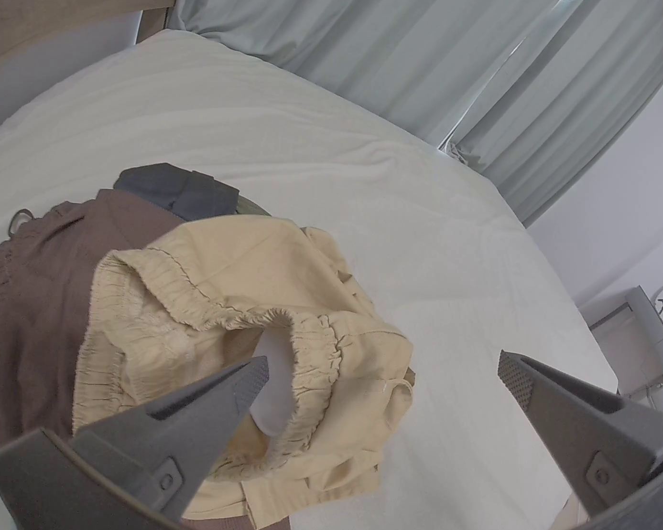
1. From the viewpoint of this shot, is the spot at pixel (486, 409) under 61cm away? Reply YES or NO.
YES
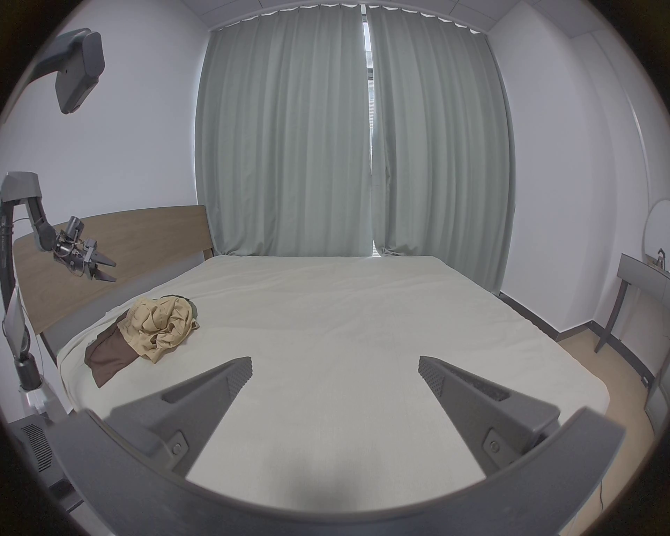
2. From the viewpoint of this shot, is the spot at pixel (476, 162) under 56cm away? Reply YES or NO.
NO
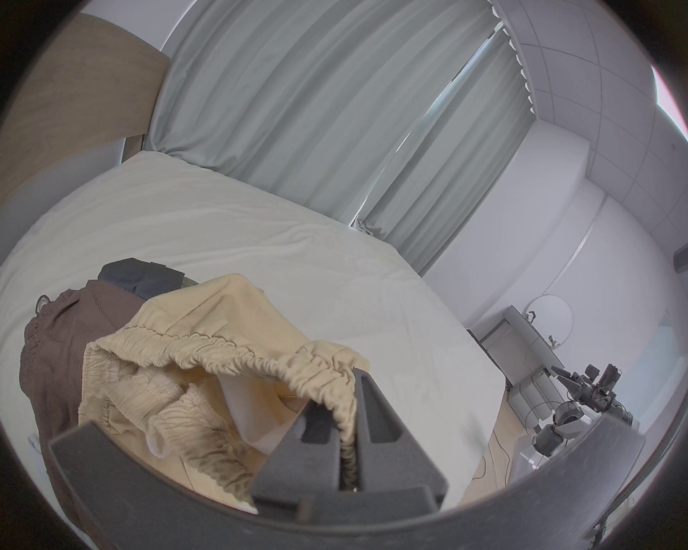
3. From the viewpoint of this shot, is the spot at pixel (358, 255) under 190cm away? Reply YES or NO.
YES
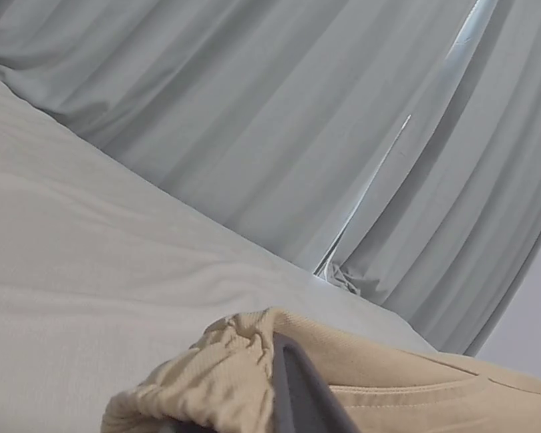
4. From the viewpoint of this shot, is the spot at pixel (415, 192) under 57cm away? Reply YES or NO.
NO
